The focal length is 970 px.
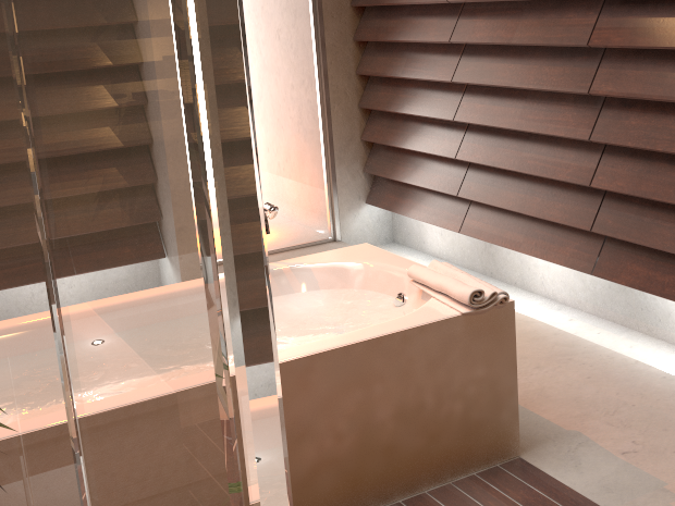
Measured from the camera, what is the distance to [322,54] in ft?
17.6

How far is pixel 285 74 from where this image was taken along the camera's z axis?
532 cm

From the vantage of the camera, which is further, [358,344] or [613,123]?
[613,123]

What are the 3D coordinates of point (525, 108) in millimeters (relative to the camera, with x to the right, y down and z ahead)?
(834, -644, 4226)

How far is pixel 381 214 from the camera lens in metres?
5.74

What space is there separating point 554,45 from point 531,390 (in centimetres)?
145

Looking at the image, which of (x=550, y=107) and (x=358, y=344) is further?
(x=550, y=107)

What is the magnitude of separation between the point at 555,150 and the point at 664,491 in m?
1.83

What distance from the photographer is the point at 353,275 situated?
3.33m

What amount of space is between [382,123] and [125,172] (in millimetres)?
5156

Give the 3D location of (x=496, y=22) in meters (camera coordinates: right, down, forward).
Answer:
(0.72, -1.04, 4.29)

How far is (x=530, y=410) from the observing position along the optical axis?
3.23 metres

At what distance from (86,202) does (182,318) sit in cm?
5

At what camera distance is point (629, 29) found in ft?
11.6

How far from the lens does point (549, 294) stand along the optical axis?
4541 millimetres

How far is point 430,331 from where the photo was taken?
2.69m

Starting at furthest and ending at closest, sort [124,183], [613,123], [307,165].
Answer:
[307,165] > [613,123] > [124,183]

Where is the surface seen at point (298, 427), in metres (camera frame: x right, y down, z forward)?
(-0.10, 0.45, 2.55)

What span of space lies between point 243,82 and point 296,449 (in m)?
2.31

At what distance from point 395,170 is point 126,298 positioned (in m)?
5.03

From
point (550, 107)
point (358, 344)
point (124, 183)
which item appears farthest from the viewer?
point (550, 107)

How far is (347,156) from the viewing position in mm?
5562

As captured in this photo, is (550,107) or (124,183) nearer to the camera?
(124,183)
